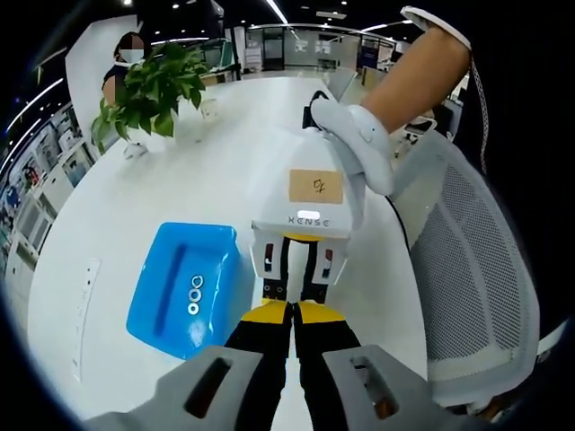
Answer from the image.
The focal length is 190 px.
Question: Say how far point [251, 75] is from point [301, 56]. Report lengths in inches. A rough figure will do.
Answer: 69 inches

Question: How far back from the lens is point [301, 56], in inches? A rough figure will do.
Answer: 169 inches

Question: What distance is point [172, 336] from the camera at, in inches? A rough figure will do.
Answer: 7 inches

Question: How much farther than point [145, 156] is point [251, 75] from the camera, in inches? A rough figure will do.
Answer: 147 inches

